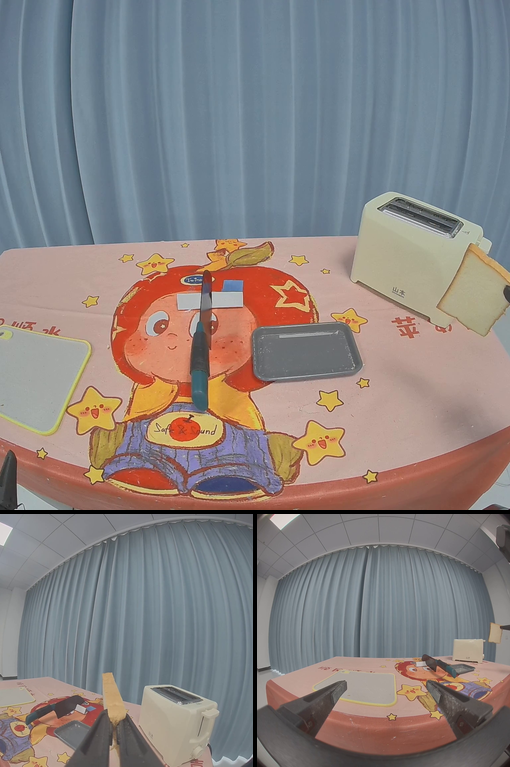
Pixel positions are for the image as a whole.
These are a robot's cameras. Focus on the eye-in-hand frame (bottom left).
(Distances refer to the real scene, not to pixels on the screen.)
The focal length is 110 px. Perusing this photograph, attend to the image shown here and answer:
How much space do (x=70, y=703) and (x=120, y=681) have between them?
0.784 metres

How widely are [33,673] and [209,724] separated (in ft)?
9.708

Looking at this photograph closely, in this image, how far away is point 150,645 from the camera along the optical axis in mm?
1095

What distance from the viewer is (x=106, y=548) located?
1525mm

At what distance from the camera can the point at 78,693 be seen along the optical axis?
614 millimetres

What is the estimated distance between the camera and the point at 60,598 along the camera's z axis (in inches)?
70.98

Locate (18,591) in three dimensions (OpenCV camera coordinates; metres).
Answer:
(-3.405, -1.705, 2.623)

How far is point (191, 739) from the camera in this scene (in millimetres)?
182

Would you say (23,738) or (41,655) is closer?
(23,738)

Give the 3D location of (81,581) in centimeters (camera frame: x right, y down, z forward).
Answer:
(-69.7, -96.3, 165.0)

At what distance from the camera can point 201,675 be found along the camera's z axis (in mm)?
882

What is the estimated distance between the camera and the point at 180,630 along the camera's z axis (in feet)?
3.296

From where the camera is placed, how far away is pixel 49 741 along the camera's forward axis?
201mm

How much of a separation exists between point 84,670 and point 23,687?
32.60 inches

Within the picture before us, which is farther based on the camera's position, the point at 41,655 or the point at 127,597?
the point at 41,655

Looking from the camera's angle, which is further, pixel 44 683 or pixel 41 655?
pixel 41 655

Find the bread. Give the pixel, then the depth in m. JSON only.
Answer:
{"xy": [113, 701], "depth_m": 0.085}

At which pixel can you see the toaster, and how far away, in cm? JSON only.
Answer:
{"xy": [175, 724], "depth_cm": 21.0}

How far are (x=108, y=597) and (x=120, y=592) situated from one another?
152 mm
